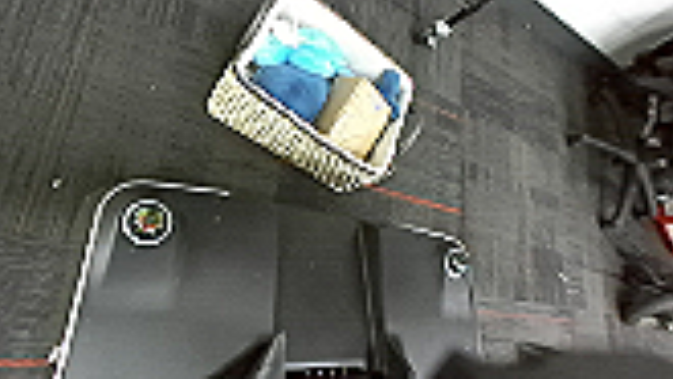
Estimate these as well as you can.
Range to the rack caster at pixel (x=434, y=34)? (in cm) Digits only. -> 116.7
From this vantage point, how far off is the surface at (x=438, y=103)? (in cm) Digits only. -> 121.4
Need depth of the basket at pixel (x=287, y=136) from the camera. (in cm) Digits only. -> 76.0
